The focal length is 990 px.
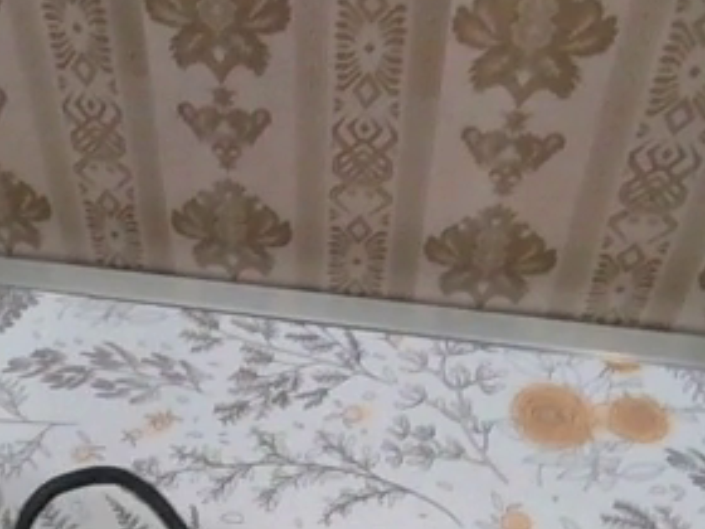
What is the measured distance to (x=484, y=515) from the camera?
45.8cm

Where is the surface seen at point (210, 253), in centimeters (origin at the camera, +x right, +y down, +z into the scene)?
(-8.3, -0.6, 56.6)

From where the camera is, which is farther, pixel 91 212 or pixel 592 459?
pixel 91 212

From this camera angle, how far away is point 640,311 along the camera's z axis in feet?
1.832

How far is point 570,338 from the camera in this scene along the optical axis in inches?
21.32

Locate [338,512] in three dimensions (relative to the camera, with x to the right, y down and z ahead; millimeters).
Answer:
(-7, 115, 455)

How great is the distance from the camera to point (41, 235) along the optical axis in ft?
1.882

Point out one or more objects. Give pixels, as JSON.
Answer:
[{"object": "thin black cable", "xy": [129, 487]}]

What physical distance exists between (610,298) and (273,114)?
210 mm

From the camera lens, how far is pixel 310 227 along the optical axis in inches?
21.43

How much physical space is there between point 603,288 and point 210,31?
250 millimetres

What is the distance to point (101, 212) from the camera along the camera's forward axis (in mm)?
555

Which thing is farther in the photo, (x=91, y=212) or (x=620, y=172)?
(x=91, y=212)

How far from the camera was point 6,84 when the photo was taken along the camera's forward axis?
49.9cm

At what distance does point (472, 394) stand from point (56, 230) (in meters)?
0.258

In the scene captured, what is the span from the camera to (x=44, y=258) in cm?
58.7

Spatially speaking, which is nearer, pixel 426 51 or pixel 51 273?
pixel 426 51

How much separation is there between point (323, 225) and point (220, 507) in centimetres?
16.8
